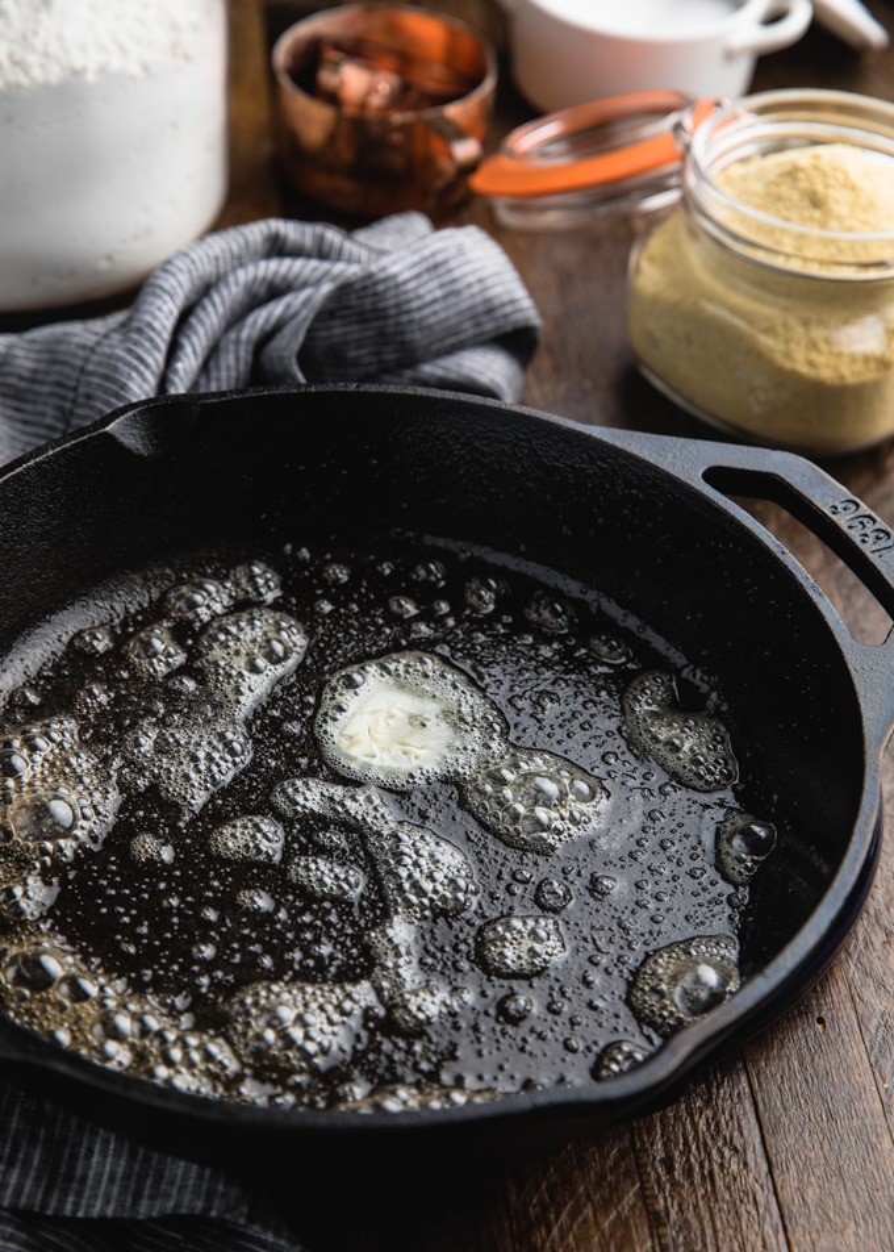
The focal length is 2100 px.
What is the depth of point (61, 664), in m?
0.69
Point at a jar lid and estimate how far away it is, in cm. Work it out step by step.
Position in the image: (590, 159)
Edges: (477, 193), (711, 109)
Size in pixels = sqrt((711 - 477)^2 + (193 - 109)^2) = 249 px
Physical size: about 9.8 cm
Distance from the camera = focal length * physical size / size in pixels = 2100 * 9.8 / 249 = 82.7 cm
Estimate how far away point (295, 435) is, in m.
0.72
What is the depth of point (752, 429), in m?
0.77
